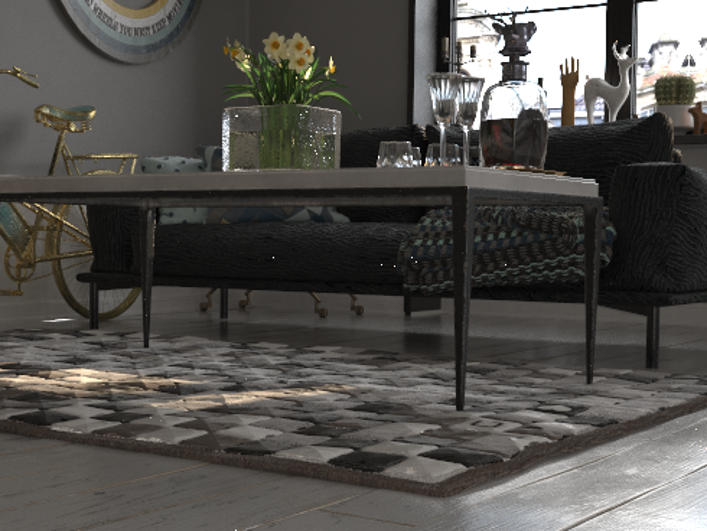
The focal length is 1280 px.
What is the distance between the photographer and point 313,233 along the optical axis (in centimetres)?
431

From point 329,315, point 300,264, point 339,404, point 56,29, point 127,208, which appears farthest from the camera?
point 329,315

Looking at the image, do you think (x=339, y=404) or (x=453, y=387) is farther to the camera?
(x=453, y=387)

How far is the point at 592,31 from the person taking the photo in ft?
125

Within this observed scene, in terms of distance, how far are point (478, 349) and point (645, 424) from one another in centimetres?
170

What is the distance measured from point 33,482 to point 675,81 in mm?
4127

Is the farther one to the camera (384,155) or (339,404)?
(384,155)

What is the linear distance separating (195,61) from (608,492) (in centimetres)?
457

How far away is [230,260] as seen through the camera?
4381 mm

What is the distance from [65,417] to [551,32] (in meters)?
37.6

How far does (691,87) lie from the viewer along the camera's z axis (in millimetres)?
5409

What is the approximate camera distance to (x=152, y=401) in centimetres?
260

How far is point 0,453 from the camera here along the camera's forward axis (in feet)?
6.76

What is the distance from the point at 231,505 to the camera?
1.71 meters

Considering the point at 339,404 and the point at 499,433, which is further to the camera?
the point at 339,404

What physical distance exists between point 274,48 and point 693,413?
129 cm

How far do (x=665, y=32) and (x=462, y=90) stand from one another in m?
35.6

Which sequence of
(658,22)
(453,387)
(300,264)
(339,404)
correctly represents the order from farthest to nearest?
(658,22) → (300,264) → (453,387) → (339,404)

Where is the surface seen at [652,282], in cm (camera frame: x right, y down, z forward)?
(85, 5, 369)

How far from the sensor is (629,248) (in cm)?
371

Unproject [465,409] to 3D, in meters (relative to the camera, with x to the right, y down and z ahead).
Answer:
(0.22, 0.29, 2.60)

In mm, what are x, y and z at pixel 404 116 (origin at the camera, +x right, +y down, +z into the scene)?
(235, -694, 5986)

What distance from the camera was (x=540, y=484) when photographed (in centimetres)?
192
